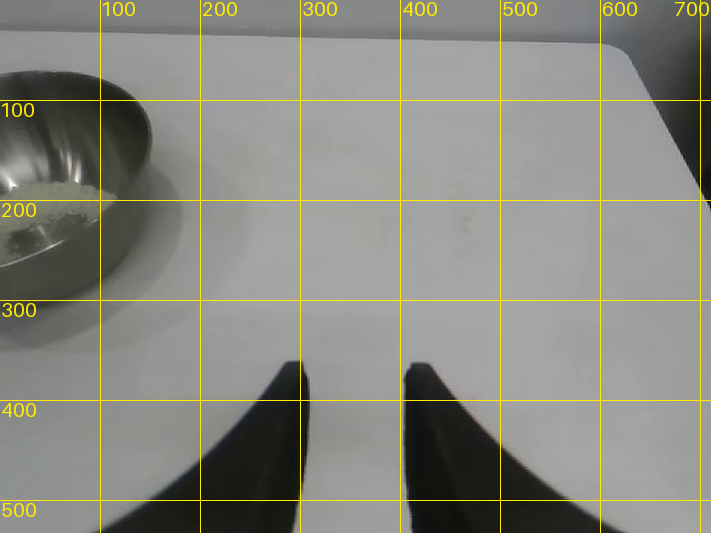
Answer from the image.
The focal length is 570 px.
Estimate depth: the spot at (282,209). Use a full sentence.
The camera depth at the spot at (282,209) is 428 mm.

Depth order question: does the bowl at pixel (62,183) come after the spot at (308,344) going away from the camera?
yes

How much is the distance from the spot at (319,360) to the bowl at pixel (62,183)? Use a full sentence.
The distance of the spot at (319,360) from the bowl at pixel (62,183) is about 247 mm.

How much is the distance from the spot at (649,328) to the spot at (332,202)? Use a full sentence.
The distance from the spot at (649,328) to the spot at (332,202) is 232 mm.

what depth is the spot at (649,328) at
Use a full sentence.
The range from the camera to the spot at (649,328) is 367 mm.

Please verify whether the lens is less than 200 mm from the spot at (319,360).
no

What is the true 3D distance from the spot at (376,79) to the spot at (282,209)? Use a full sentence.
Between the spot at (376,79) and the spot at (282,209), the distance is 183 mm.

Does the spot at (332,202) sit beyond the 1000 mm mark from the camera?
no

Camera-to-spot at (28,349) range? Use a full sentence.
The camera depth at the spot at (28,349) is 358 mm.

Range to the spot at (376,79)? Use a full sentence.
Looking through the camera, the spot at (376,79) is about 534 mm away.

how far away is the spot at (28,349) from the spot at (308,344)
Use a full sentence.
Between the spot at (308,344) and the spot at (28,349), the distance is 174 mm.

